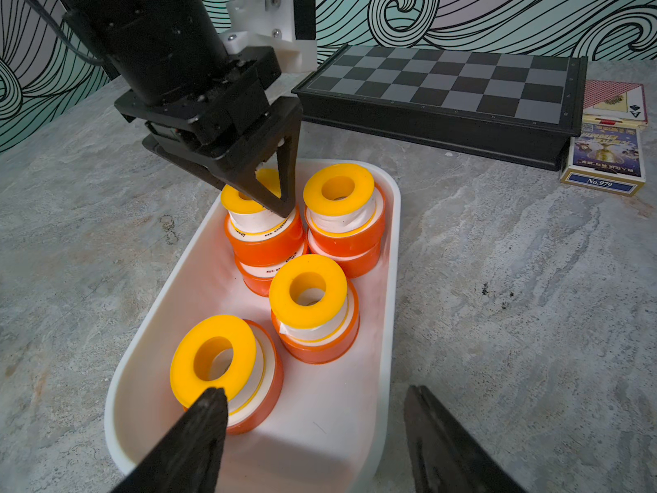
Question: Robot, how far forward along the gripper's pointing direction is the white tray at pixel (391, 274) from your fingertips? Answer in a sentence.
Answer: In the pointing direction, the distance still to close between the jaws and the white tray at pixel (391, 274) is 91 millimeters.

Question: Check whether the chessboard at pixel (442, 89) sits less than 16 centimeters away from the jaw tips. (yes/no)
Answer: no

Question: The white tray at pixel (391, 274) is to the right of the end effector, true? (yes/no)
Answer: yes

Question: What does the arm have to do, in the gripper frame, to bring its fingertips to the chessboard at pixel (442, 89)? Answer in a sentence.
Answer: In the end effector's own frame, reaching the chessboard at pixel (442, 89) takes a move of 170 millimeters to the right, 95 millimeters up and 350 millimeters forward.

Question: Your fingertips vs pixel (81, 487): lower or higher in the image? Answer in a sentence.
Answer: The fingertips are higher in the image.

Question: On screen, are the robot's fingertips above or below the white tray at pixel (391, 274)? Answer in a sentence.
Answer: The robot's fingertips appear below the white tray at pixel (391, 274) in the image.

